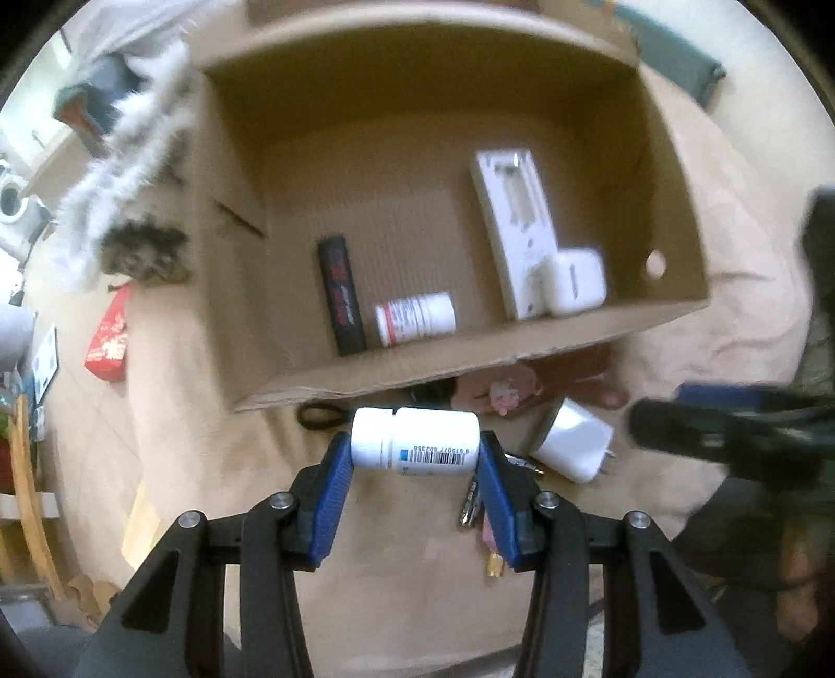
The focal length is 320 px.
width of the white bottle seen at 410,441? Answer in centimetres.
About 2.5 centimetres.

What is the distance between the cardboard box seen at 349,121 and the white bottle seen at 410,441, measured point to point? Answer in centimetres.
About 22.8 centimetres.

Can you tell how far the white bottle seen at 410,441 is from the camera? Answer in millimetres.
About 110 millimetres.

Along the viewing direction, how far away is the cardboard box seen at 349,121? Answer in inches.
About 7.6 inches.

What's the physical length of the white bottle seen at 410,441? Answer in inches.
About 1.8 inches.

